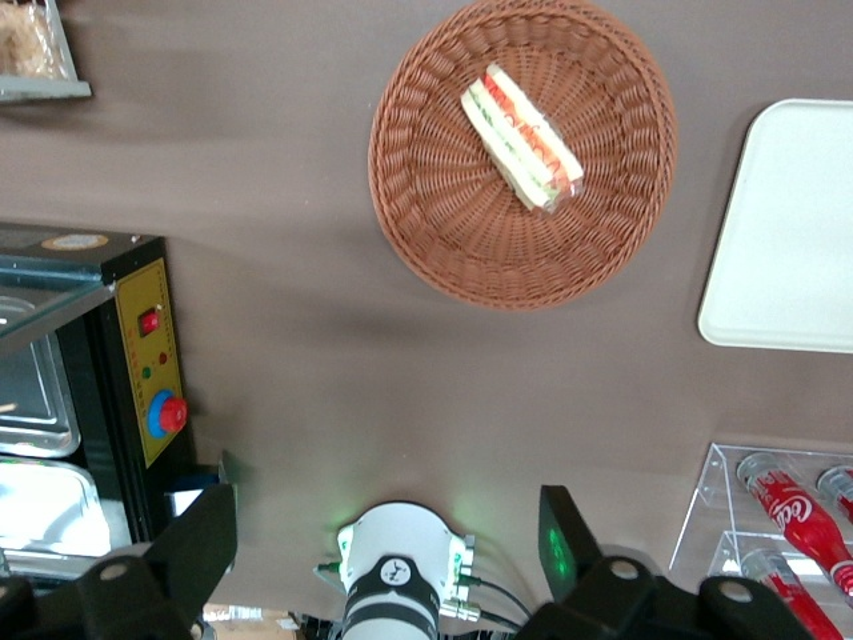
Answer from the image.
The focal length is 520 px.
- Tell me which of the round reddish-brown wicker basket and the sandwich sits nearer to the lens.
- the sandwich
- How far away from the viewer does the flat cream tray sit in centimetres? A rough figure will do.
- approx. 56 cm
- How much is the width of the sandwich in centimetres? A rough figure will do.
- approx. 5 cm
